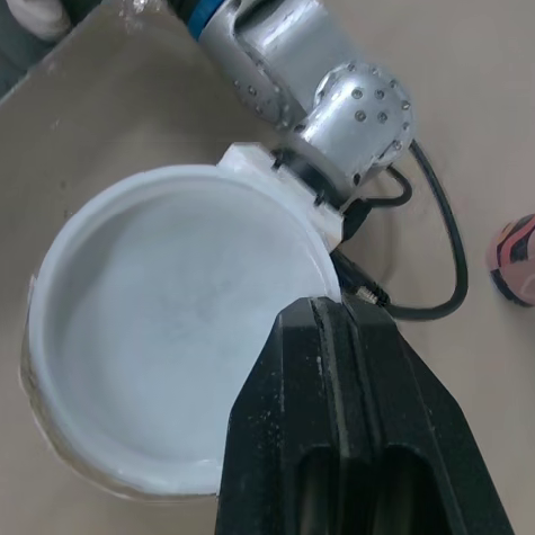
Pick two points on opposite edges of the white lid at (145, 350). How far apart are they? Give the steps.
Real size ≈ 6.6 cm
Edges: (78, 454), (255, 180)
Size in the image = sqrt((255 - 78)^2 + (454 - 180)^2) = 326 px
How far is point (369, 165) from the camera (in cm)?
20.4
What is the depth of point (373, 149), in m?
0.204
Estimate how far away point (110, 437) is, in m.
0.089
